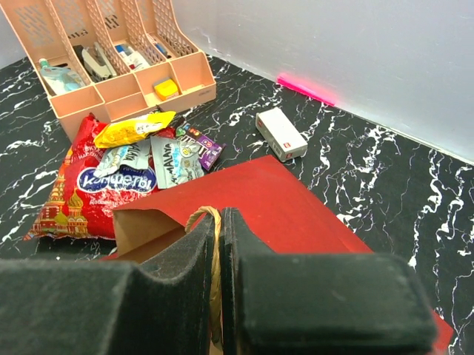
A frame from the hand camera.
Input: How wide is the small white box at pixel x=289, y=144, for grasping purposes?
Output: My estimate is 2.4 in.
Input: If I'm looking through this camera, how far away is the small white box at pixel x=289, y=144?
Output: Maybe 22.3 in.
